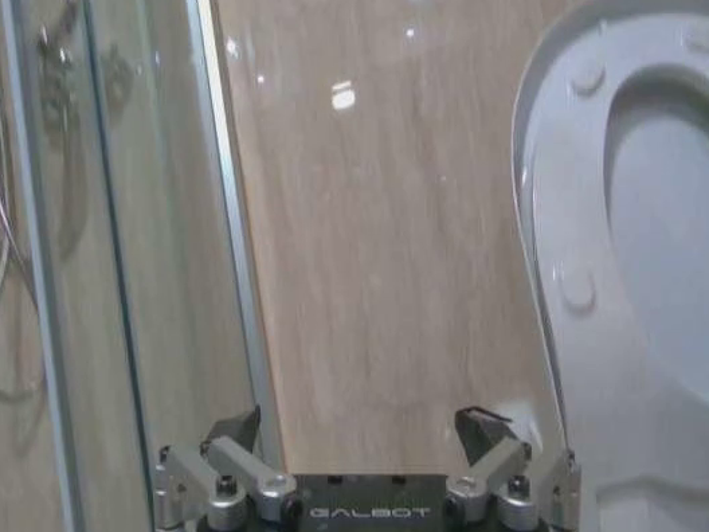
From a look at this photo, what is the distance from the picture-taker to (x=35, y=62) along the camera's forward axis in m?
0.395

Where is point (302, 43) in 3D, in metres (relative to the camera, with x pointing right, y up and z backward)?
(-0.104, 0.329, -0.872)

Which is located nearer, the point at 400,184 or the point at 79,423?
the point at 79,423

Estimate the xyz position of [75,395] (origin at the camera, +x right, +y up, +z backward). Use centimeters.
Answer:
(-25.6, -8.9, -38.7)

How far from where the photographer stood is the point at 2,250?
0.870 metres

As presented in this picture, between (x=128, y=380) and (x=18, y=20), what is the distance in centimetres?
27.5

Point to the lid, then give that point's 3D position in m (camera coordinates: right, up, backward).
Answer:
[551,229], at (0.217, 0.030, -0.488)

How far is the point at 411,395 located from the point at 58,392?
0.529 meters

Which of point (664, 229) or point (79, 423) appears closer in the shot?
point (79, 423)

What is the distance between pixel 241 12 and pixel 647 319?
81.4cm

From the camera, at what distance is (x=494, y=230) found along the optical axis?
77.2 cm

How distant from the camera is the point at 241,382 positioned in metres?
0.770

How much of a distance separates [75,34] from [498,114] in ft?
2.138

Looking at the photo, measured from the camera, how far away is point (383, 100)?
2.742ft

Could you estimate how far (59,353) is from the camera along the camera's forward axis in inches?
14.90

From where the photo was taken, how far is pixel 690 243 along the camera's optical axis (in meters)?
0.518

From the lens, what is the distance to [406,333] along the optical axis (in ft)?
2.518

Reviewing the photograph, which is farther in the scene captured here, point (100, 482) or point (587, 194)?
point (587, 194)
